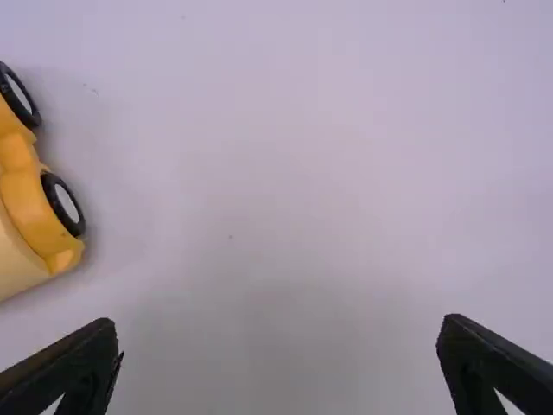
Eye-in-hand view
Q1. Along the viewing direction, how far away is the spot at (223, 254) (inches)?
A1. 6.1 in

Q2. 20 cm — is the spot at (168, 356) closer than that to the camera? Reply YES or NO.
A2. YES

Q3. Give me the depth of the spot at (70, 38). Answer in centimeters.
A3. 15.5 cm

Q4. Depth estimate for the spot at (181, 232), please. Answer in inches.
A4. 6.0 in

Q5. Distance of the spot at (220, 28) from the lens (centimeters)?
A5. 17.2 cm

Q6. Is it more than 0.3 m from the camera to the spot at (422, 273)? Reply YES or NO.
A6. NO

